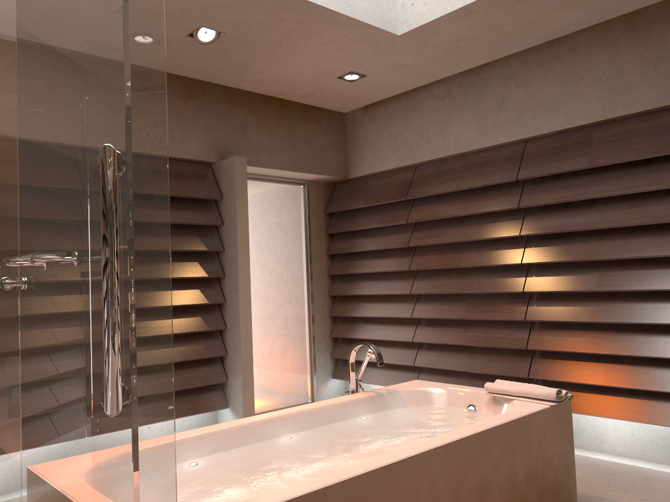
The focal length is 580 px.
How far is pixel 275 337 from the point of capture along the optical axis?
493 cm

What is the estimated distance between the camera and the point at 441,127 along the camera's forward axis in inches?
176

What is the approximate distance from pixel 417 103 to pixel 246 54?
5.28 ft

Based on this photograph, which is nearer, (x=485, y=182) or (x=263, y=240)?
(x=485, y=182)

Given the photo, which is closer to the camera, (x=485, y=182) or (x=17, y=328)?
(x=17, y=328)

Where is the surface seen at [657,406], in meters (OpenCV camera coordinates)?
(1.84, 0.88, 3.30)

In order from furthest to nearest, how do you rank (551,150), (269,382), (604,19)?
1. (269,382)
2. (551,150)
3. (604,19)

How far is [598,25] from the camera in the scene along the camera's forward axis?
3.59 metres

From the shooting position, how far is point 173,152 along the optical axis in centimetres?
410

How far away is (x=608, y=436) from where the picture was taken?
11.9ft

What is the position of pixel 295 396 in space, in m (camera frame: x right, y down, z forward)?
(-0.34, 1.26, 5.04)

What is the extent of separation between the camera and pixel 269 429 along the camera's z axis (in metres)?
2.47

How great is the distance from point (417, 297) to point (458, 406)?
1787 millimetres

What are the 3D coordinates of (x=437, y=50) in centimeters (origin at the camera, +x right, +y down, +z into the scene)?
(64, -126, 364)

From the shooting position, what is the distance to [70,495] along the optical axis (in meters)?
0.88

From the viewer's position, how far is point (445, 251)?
4.43m

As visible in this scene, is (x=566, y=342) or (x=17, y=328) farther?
(x=566, y=342)

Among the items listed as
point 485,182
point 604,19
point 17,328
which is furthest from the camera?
point 485,182

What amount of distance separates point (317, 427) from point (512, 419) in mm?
861

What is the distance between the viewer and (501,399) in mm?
2753

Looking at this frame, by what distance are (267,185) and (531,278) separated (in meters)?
2.32

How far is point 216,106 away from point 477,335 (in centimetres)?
257

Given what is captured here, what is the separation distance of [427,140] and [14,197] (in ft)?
13.0
